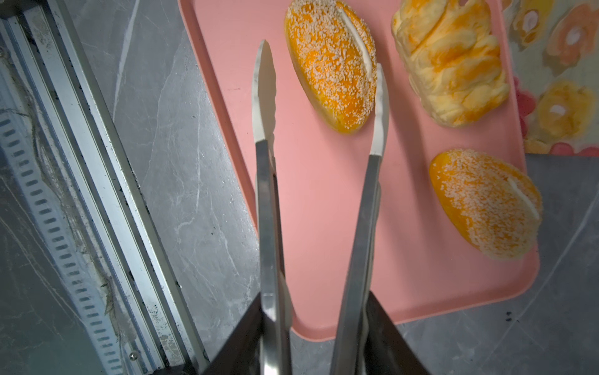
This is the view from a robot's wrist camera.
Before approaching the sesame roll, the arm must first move 2 cm to the right and 9 cm up.
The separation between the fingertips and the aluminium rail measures 31 cm.
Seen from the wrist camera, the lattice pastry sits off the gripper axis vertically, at 9 cm up.
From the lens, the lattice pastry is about 16 cm away.
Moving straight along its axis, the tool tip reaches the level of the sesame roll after 12 cm.
